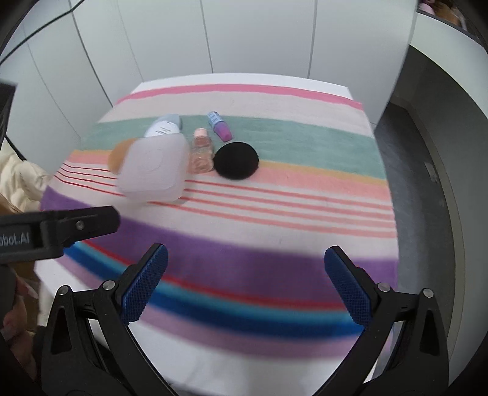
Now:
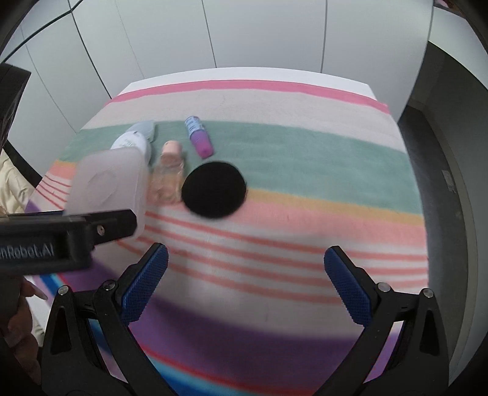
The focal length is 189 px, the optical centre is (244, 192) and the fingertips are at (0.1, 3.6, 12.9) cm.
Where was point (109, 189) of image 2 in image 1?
[162, 162]
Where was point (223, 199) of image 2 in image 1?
[244, 166]
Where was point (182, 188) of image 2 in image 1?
[213, 160]
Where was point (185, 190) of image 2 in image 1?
[215, 161]
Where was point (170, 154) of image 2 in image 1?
[203, 137]
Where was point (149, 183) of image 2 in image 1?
[189, 158]
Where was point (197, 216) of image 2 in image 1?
[225, 178]
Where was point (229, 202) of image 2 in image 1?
[248, 168]
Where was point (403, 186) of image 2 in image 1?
[369, 160]
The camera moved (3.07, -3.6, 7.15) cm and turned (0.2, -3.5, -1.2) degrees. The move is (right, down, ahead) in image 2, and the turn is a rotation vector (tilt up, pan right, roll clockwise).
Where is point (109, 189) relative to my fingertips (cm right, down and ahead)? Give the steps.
In image 1: (162, 162)
Lens distortion: too large to triangulate
Depth ≈ 12.7 cm
Right of the camera ≈ -11.2 cm
Down from the camera ≈ -0.2 cm
From the fingertips = (right, down, depth) − fingertips = (-11.2, -0.2, 12.7) − (0.1, 3.6, 12.9) = (-11.3, -3.8, -0.2) cm
If I closed now, would that point be between the fingertips? no
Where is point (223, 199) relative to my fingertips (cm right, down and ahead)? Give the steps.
In image 1: (244, 166)
Lens distortion: small
Without the rotation = (244, 166) rotated by (-0.2, 3.5, 1.2) degrees = (256, 167)
Parallax in x = 256 − 223 = 33 px
Pixels from centre = 256 − 244 = 12 px
Depth = (focal length × move right − pixels from centre × move ahead) ÷ parallax = (189 × 3.07 − 12 × 7.15) ÷ 33 = (580.23 − 85.8) ÷ 33 = 494.43 ÷ 33 = 15.0 cm
Right of the camera = (x − centre x) × depth ÷ focal length = (223 − 244) × 15.0 ÷ 189 = -1.7 cm
Down from the camera = (y − centre y) × depth ÷ focal length = (199 − 192) × 15.0 ÷ 189 = 0.6 cm
From the fingertips = (right, down, depth) − fingertips = (-1.7, 0.6, 15.0) − (0.1, 3.6, 12.9) = (-1.8, -3.0, 2.1) cm
If I closed now, would that point be between the fingertips? no
